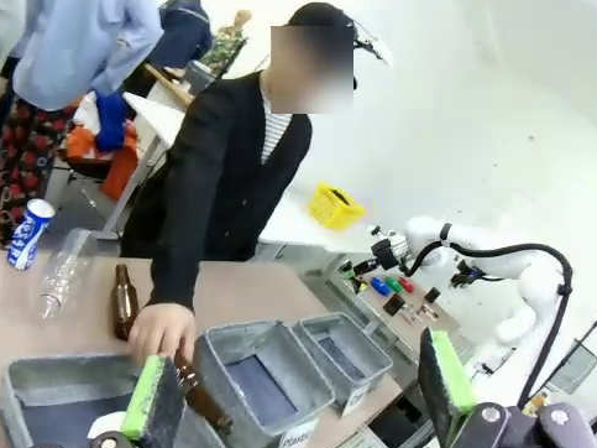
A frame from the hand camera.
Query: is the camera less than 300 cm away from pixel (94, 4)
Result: yes
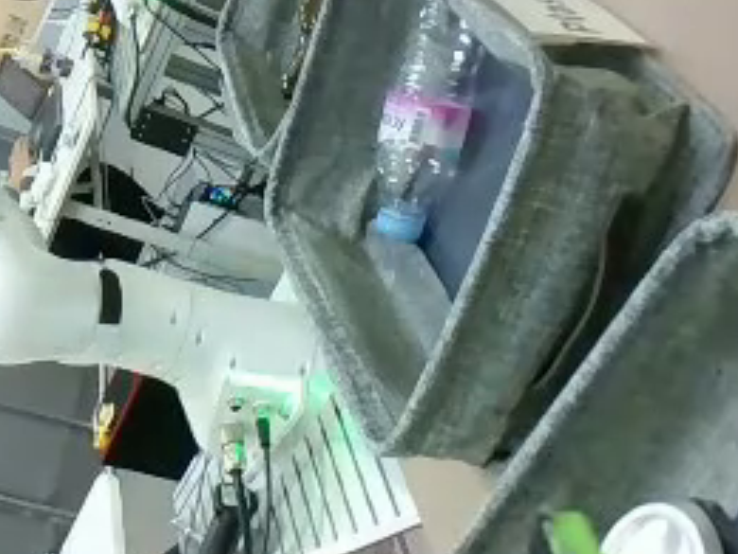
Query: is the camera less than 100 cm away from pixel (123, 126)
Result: no
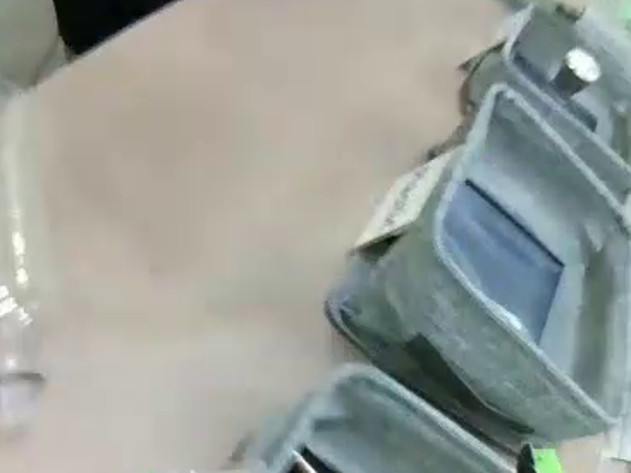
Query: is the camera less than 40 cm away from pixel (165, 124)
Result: no
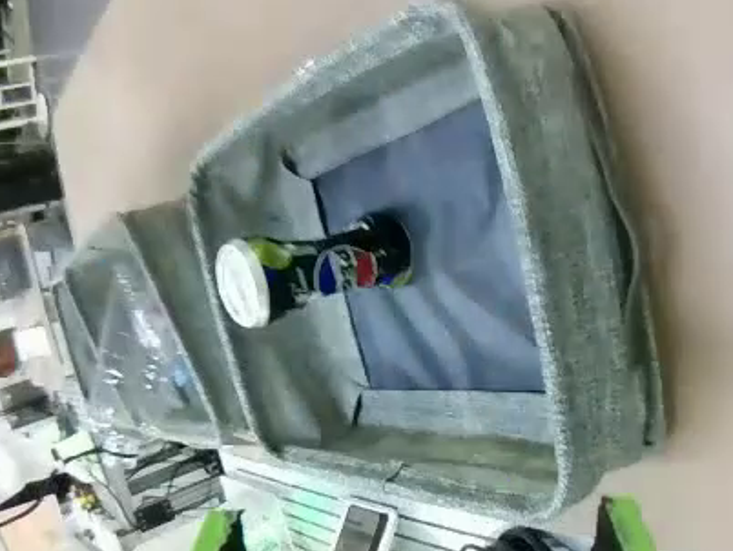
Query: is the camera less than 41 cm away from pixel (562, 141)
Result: yes
